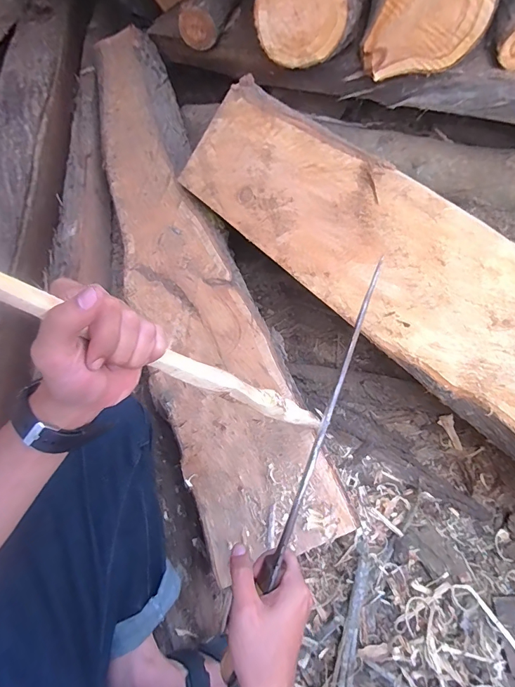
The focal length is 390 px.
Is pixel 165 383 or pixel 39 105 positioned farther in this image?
pixel 39 105

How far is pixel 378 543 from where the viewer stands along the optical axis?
803mm

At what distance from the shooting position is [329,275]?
81.5 cm

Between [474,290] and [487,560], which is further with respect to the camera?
[487,560]

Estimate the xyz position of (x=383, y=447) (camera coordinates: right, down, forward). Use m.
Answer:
(0.292, 0.245, 0.895)

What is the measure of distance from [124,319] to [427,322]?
609 millimetres

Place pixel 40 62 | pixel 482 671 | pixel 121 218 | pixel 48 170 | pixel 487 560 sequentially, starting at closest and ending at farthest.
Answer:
pixel 482 671, pixel 487 560, pixel 121 218, pixel 48 170, pixel 40 62

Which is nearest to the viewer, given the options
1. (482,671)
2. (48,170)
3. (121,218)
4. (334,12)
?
(482,671)

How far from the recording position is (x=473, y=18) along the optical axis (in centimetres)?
85.9

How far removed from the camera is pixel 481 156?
115.3 cm

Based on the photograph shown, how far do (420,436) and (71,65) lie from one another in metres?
1.749

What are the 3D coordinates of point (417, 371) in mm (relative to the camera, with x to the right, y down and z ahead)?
(303, 55, 737)

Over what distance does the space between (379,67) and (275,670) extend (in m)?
1.188

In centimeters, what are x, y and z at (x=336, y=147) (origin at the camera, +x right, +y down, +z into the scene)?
(16.2, -39.7, 82.9)

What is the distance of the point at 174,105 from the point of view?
4.316 ft

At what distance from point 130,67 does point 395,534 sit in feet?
5.045

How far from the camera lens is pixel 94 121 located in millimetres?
1264

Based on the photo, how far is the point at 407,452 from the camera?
2.964 ft

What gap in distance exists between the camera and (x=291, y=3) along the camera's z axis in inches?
35.96

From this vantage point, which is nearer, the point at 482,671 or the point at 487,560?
the point at 482,671

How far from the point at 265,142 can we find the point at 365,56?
351 millimetres

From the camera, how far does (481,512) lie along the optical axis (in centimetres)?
81.7

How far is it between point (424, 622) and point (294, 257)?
2.539ft
